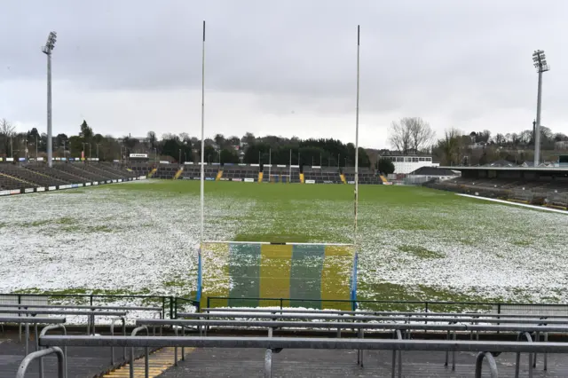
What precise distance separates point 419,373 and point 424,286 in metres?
9.51

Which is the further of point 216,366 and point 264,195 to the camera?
point 264,195

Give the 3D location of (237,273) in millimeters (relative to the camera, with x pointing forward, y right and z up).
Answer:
(12492, -1376, -2503)

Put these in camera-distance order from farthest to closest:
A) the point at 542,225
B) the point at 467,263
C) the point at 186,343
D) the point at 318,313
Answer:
the point at 542,225, the point at 467,263, the point at 318,313, the point at 186,343

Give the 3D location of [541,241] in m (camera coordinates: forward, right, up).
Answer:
(24.97, 15.22, -3.12)

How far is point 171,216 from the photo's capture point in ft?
110

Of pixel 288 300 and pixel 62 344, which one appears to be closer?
pixel 62 344

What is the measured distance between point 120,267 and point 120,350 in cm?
1003

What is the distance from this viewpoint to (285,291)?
38.6 feet

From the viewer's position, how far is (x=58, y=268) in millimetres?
17516

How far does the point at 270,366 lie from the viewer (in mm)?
2953

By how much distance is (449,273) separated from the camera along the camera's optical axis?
17.5 meters

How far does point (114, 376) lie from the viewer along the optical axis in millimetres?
6492

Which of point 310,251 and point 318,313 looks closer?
point 318,313

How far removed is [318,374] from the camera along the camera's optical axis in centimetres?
576

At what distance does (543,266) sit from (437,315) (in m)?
13.7

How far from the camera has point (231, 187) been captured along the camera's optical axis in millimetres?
77062

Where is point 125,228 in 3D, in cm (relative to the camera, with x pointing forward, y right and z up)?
(2781, -1042, -260)

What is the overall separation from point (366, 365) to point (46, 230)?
25565mm

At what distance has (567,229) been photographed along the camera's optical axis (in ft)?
97.9

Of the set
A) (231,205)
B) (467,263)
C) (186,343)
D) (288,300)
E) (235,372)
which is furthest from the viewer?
(231,205)

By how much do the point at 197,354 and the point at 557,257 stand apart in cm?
2007

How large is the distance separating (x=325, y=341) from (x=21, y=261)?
19.9 meters
